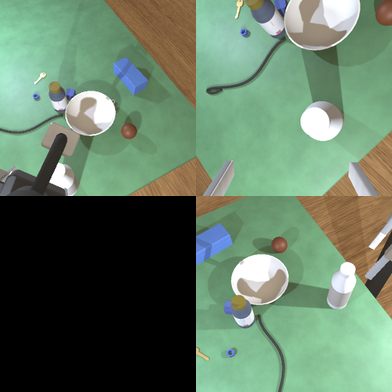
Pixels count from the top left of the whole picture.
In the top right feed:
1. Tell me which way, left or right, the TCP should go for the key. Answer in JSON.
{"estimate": "left"}
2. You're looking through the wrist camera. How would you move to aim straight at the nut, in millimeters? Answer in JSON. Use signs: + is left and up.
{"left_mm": 117, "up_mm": 150}
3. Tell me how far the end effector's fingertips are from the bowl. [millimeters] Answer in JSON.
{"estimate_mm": 303}
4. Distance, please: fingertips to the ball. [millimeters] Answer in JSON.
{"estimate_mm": 281}
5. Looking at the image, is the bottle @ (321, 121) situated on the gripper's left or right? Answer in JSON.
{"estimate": "right"}
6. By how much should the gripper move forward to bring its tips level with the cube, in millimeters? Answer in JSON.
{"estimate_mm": 270}
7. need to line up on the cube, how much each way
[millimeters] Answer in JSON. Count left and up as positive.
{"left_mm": 22, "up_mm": 193}
